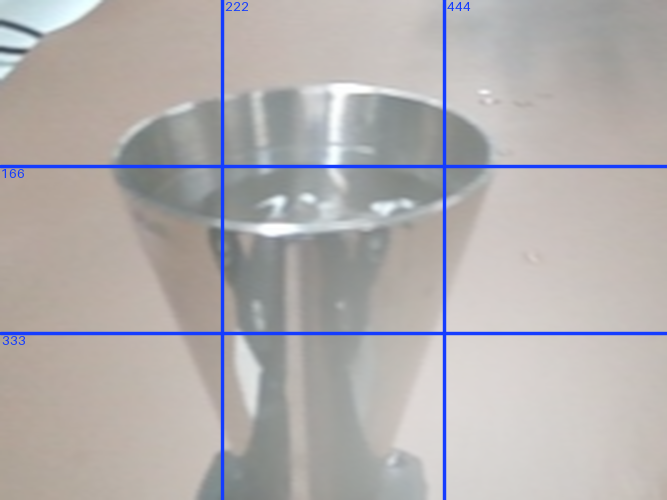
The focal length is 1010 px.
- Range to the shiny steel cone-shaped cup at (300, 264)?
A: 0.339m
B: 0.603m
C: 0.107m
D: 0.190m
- C: 0.107m
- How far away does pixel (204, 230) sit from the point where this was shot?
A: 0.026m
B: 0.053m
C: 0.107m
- C: 0.107m
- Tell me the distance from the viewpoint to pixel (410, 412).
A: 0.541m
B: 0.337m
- B: 0.337m
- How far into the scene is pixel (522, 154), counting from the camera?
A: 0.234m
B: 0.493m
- B: 0.493m
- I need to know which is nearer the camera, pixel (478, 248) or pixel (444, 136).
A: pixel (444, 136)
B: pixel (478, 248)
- A: pixel (444, 136)
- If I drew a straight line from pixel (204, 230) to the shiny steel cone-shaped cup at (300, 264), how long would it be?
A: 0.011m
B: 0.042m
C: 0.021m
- A: 0.011m
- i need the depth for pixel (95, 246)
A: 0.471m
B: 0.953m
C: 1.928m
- A: 0.471m
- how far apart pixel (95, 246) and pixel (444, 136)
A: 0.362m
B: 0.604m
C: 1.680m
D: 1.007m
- A: 0.362m
